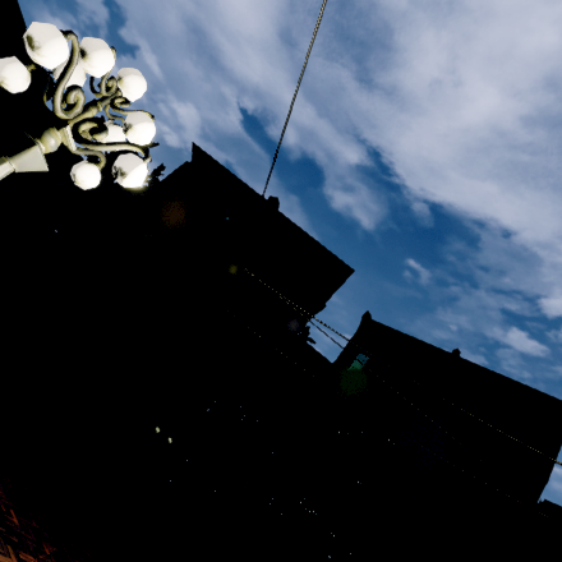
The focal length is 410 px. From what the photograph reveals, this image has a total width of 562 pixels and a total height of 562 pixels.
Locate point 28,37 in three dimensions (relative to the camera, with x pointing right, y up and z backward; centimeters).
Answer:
(-152, 146, -241)

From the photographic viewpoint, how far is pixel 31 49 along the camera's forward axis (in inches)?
96.1

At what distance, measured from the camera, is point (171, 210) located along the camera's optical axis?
22.3m

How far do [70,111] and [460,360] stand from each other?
21303 millimetres

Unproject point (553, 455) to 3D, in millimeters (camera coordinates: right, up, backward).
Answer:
(11462, -7415, -17794)

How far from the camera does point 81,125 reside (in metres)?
3.06

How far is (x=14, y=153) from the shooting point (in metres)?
2.76

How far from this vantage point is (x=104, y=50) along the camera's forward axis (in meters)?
2.83

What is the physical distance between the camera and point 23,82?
3121 mm

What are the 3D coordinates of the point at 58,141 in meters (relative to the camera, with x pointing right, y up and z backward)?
(-1.67, 1.04, -2.98)

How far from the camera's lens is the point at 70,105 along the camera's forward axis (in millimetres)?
3019

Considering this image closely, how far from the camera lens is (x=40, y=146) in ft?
9.52

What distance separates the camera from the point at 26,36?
2422 millimetres
